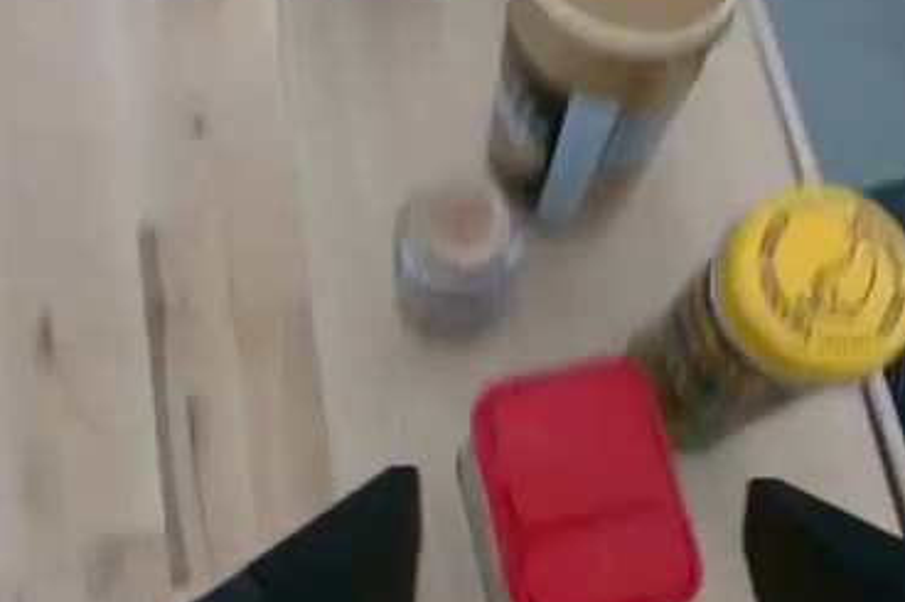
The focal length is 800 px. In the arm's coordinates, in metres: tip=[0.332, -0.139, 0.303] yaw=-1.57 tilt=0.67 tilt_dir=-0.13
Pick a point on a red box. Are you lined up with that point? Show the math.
Red box: pixel (579, 502)
Going straight down, the gripper lands at: (519, 557)
Gap right in the picture: about 0.014 m
Gap up in the picture: about 0.013 m
Picture right, in the arm's axes = (cos(yaw), sin(yaw)) = (cos(-1.57), sin(-1.57)) = (0.001, -1.000)
Picture up, in the arm's axes = (-sin(yaw), cos(yaw)) = (1.000, 0.001)
Move = gap right * picture right + gap up * picture up = 0.014 * (0.001, -1.000) + 0.013 * (1.000, 0.001) = (0.013, -0.014) m
Goal = tip + move = (0.332, -0.139) + (0.013, -0.014) = (0.345, -0.153) m
Length of the move = sqrt(0.013^2 + (-0.014)^2) = 0.019 m
Lined up (within 0.02 m)? 0.019 < 0.02, so yes
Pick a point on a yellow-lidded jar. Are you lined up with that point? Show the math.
Yellow-lidded jar: pixel (802, 293)
Going straight down, the gripper lands at: (519, 557)
Gap right in the picture: about 0.062 m
Gap up in the picture: about 0.058 m
Picture right, in the arm's axes = (cos(yaw), sin(yaw)) = (cos(-1.57), sin(-1.57)) = (0.001, -1.000)
Picture up, in the arm's axes = (-sin(yaw), cos(yaw)) = (1.000, 0.001)
Move = gap right * picture right + gap up * picture up = 0.062 * (0.001, -1.000) + 0.058 * (1.000, 0.001) = (0.058, -0.062) m
Goal = tip + move = (0.332, -0.139) + (0.058, -0.062) = (0.390, -0.201) m
Length of the move = sqrt(0.058^2 + (-0.062)^2) = 0.085 m
Lined up (within 0.02 m)? 0.085 >= 0.02, so no
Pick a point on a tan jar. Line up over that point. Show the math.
Tan jar: pixel (620, 23)
Going straight down, the gripper lands at: (519, 557)
Gap right in the picture: about 0.021 m
Gap up in the picture: about 0.128 m
Picture right, in the arm's axes = (cos(yaw), sin(yaw)) = (cos(-1.57), sin(-1.57)) = (0.001, -1.000)
Picture up, in the arm's axes = (-sin(yaw), cos(yaw)) = (1.000, 0.001)
Move = gap right * picture right + gap up * picture up = 0.021 * (0.001, -1.000) + 0.128 * (1.000, 0.001) = (0.128, -0.021) m
Goal = tip + move = (0.332, -0.139) + (0.128, -0.021) = (0.460, -0.160) m
Length of the move = sqrt(0.128^2 + (-0.021)^2) = 0.130 m
Lined up before the move (within 0.02 m)? 0.130 >= 0.02, so no
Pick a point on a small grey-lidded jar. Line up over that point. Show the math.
Small grey-lidded jar: pixel (456, 256)
Going straight down, the gripper lands at: (519, 557)
Gap right in the picture: about -0.017 m
Gap up in the picture: about 0.087 m
Picture right, in the arm's axes = (cos(yaw), sin(yaw)) = (cos(-1.57), sin(-1.57)) = (0.001, -1.000)
Picture up, in the arm's axes = (-sin(yaw), cos(yaw)) = (1.000, 0.001)
Move = gap right * picture right + gap up * picture up = -0.017 * (0.001, -1.000) + 0.087 * (1.000, 0.001) = (0.087, 0.017) m
Goal = tip + move = (0.332, -0.139) + (0.087, 0.017) = (0.419, -0.122) m
Length of the move = sqrt(0.087^2 + 0.017^2) = 0.089 m
Lined up before the move (within 0.02 m)? 0.089 >= 0.02, so no
